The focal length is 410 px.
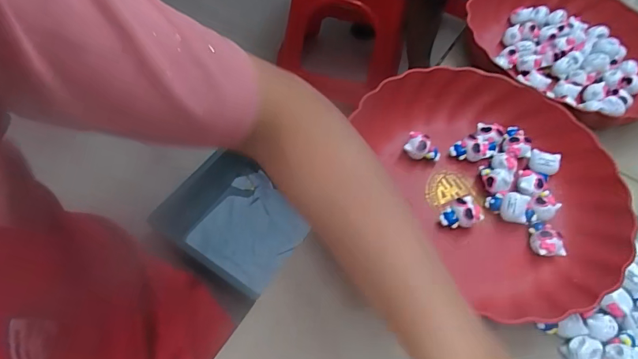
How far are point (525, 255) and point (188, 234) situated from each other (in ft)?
2.926

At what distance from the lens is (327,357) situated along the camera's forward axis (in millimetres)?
298

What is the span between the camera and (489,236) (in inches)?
14.30

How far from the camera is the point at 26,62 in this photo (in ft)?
0.553

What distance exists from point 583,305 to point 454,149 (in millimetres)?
171

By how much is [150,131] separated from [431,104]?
286 millimetres

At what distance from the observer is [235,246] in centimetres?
108.1

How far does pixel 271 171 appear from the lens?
0.264 meters

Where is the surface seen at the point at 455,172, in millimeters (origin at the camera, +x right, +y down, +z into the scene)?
(134, -7, 399)

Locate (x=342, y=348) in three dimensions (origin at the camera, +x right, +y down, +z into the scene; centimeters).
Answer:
(1.8, 12.5, 30.0)

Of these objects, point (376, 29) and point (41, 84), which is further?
point (376, 29)

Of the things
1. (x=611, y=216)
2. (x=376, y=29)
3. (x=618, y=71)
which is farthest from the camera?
(x=376, y=29)

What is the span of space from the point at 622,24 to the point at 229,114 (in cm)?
53.7

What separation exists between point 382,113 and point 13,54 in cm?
29.8

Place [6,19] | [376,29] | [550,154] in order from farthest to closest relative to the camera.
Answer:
[376,29], [550,154], [6,19]

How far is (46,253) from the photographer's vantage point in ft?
0.809

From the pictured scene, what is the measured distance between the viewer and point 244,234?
1.104 meters

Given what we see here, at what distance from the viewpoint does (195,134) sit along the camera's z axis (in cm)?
23.7

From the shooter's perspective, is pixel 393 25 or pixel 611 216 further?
pixel 393 25

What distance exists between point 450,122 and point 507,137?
0.189ft

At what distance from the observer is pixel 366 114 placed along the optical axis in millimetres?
380

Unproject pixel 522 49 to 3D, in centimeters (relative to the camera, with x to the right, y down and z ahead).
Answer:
(24.5, -15.6, 48.7)

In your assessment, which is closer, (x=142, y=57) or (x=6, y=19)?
(x=6, y=19)
